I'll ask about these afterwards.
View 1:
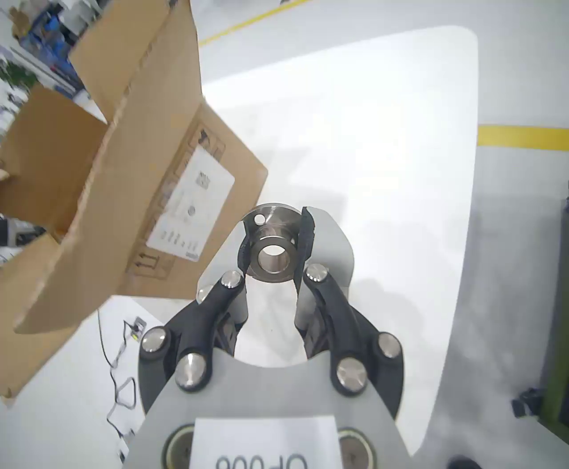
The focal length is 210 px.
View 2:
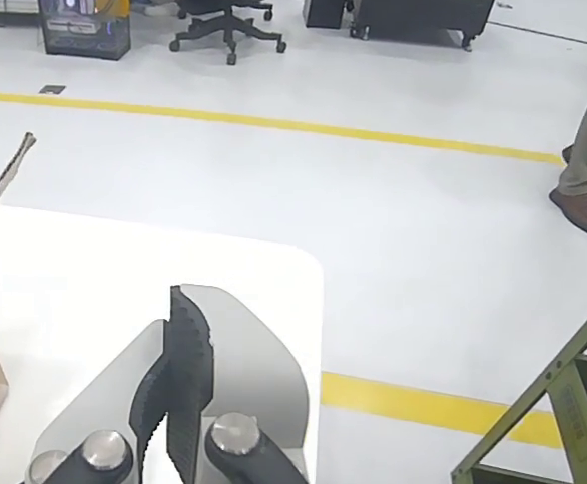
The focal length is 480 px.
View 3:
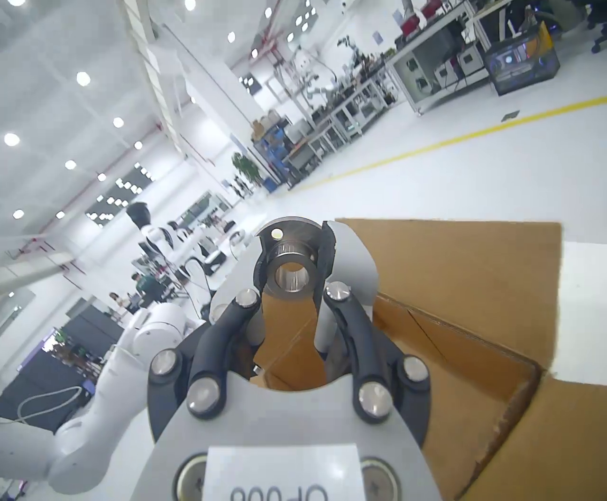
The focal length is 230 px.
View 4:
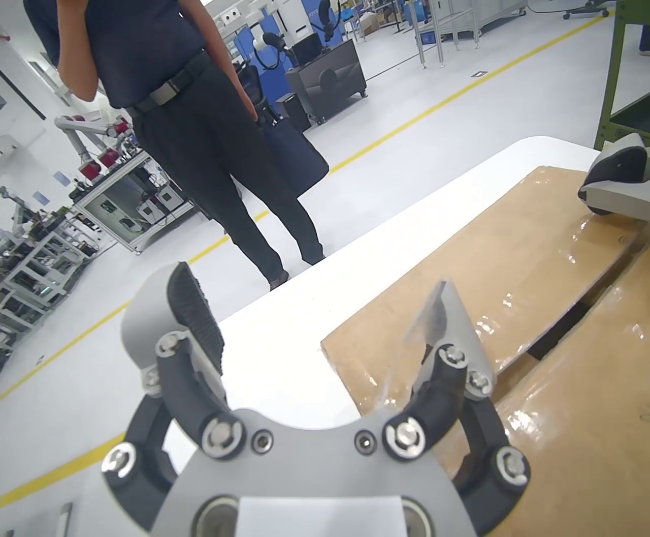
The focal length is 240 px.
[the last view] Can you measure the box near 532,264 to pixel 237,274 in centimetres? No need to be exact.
About 173 centimeters.
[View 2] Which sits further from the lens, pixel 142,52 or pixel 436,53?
Pixel 436,53.
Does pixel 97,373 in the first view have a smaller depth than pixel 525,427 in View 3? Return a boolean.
False
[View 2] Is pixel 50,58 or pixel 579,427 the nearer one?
Pixel 579,427.
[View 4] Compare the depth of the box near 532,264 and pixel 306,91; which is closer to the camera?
The box near 532,264.
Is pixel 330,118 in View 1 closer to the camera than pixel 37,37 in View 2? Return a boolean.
True
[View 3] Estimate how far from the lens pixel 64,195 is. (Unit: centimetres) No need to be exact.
About 656 centimeters.
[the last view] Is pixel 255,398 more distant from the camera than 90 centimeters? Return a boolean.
False
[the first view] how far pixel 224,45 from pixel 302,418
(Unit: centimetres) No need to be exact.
About 261 centimeters.
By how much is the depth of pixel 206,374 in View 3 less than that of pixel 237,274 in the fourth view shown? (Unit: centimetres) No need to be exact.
169 centimeters.
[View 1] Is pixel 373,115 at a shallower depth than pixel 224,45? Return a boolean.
True
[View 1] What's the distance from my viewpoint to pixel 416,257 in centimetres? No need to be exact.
About 23 centimeters.
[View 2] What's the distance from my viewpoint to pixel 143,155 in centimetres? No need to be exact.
About 190 centimeters.
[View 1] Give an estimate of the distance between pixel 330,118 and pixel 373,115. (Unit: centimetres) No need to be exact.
About 7 centimeters.
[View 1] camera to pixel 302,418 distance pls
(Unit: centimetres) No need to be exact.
About 5 centimeters.
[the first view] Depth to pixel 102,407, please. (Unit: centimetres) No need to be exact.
About 40 centimeters.
